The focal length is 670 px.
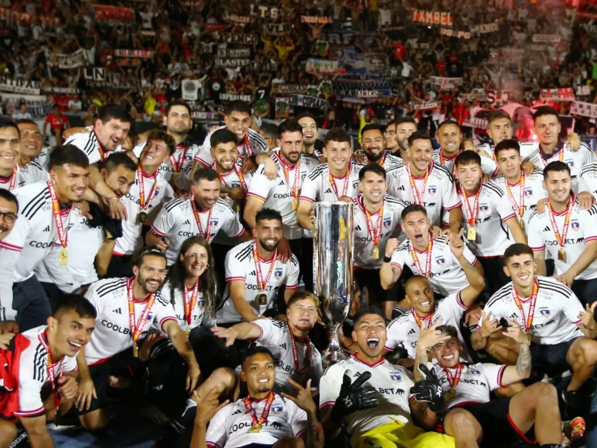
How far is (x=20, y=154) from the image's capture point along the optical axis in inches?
198

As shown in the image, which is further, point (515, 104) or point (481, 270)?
point (515, 104)

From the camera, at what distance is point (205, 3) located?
1582 centimetres

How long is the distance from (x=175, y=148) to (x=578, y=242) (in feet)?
11.3

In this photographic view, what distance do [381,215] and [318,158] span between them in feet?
4.30

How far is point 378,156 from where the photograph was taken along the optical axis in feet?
20.7

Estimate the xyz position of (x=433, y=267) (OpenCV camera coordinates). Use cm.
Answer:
(104, 33, 517)

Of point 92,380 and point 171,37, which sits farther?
point 171,37

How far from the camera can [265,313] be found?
196 inches

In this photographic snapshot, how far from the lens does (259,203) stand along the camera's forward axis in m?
5.53

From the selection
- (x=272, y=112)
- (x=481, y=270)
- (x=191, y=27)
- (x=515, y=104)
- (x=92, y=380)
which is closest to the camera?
(x=92, y=380)

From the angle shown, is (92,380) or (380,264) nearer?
(92,380)

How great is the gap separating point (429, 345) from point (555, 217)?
75.9 inches

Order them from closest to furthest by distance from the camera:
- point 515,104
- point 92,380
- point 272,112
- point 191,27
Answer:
1. point 92,380
2. point 515,104
3. point 272,112
4. point 191,27

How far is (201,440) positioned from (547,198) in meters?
3.35

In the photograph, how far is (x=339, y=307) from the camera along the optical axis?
4.11 metres

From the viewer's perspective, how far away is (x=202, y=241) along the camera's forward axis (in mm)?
4521

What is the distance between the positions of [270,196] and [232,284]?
3.55ft

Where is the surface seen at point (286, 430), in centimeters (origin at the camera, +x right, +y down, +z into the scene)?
(-6, 113, 364)

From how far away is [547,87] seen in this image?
1520 centimetres

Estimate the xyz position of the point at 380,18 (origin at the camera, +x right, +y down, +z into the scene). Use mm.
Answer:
(2044, -5112, 16650)

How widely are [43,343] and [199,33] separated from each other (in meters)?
12.8

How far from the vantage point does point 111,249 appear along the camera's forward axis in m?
4.87
